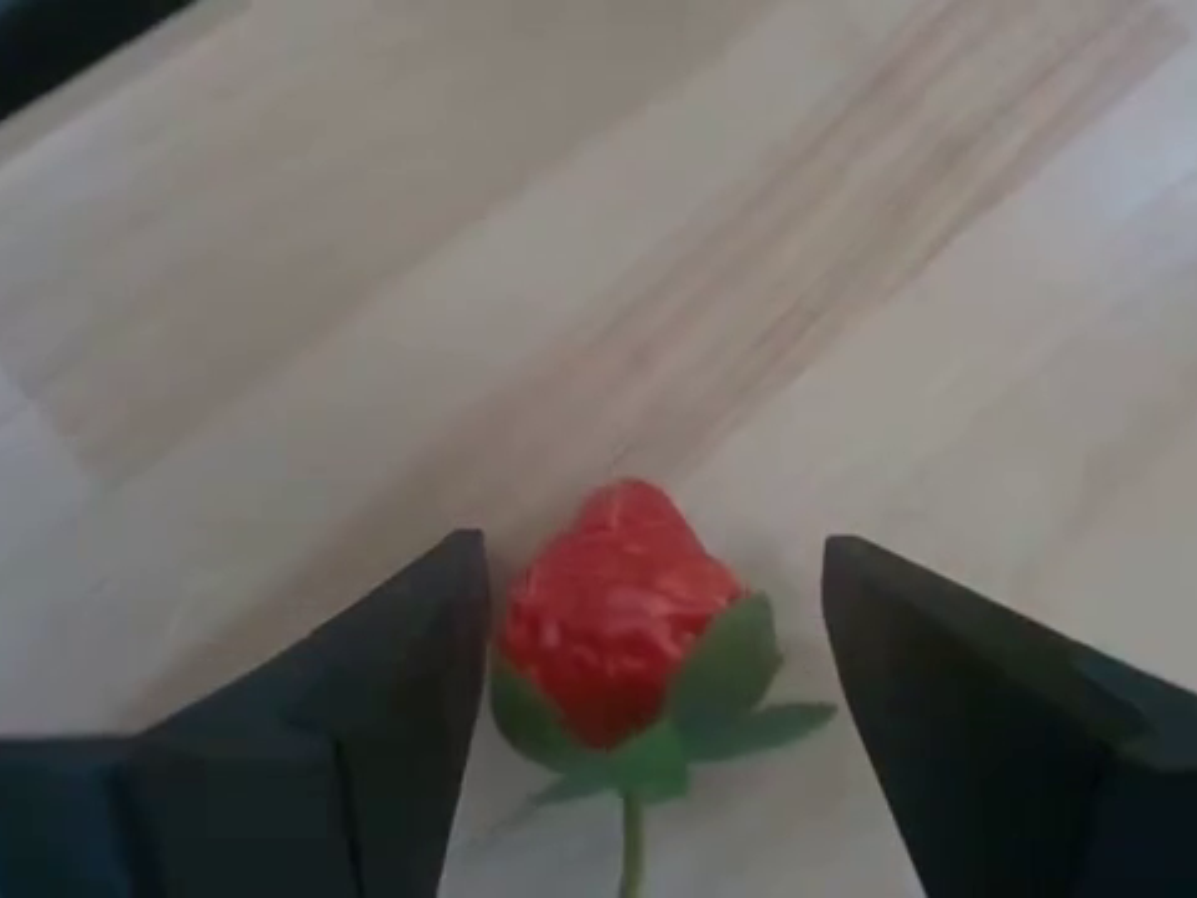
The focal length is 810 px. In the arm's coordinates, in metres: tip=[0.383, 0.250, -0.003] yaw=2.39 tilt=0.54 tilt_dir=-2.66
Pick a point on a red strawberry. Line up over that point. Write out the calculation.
Red strawberry: pixel (617, 607)
Spot straight below the gripper: (642, 584)
Offset right in the image ≈ -0.007 m
Offset up in the image ≈ -0.003 m
Image right, in the arm's axes = (cos(yaw), sin(yaw)) = (cos(2.39), sin(2.39)) = (-0.731, 0.683)
Image up, in the arm's axes = (-sin(yaw), cos(yaw)) = (-0.683, -0.731)
Move = offset right × image right + offset up × image up = -0.007 × (-0.731, 0.683) + (-0.003) × (-0.683, -0.731) = (0.007, -0.003) m
New position = tip + move = (0.383, 0.250) + (0.007, -0.003) = (0.390, 0.247) m
Length of the move = √(0.007² + (-0.003)²) = 0.008 m
Lined up before moving (within 0.02 m)? 0.008 < 0.02, so yes
